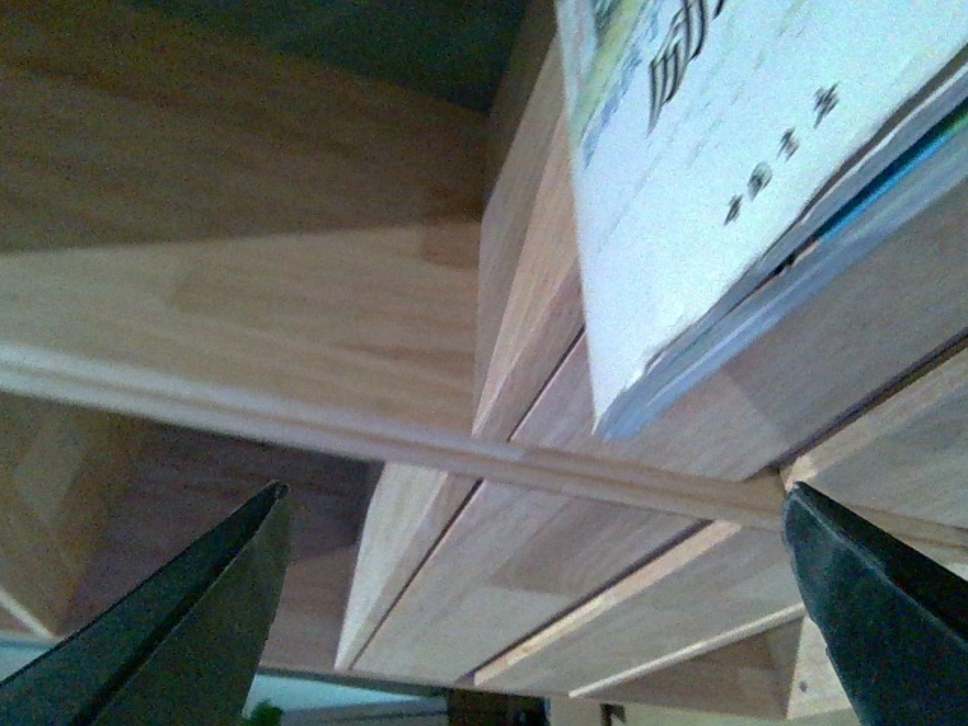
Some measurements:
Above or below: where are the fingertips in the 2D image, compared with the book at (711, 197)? The fingertips appear below the book at (711, 197) in the 2D image.
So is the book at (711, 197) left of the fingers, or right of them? Going by the photo, right.
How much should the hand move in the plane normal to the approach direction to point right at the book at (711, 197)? Move 3.3 cm to the right and 4.3 cm up.
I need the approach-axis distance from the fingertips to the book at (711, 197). About 3.3 cm.
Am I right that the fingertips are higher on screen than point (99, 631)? Yes.
